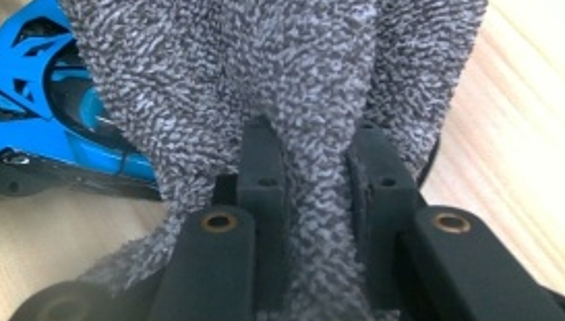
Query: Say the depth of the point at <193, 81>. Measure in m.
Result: 0.098
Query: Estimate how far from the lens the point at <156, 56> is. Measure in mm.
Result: 95
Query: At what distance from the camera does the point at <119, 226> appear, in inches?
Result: 5.9
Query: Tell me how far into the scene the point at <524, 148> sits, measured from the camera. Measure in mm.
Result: 166
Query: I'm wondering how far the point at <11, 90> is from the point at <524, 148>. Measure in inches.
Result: 7.0
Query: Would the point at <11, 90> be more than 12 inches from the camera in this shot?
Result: No.
